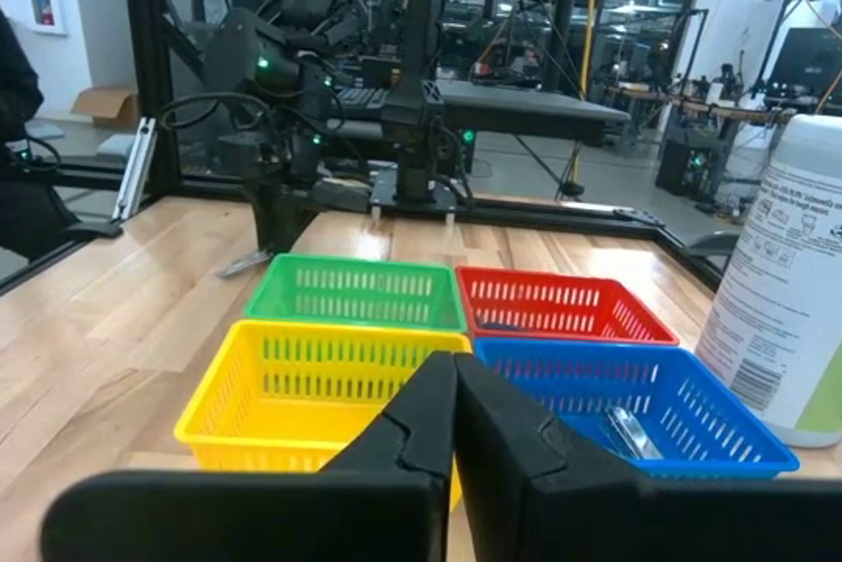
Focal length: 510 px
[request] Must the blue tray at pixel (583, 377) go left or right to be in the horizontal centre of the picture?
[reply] Left
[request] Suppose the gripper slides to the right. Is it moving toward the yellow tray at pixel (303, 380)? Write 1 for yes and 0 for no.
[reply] 0
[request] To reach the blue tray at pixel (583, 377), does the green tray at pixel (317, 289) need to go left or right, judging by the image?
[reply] Right
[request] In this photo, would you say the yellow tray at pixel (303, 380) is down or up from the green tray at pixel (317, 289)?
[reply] Down
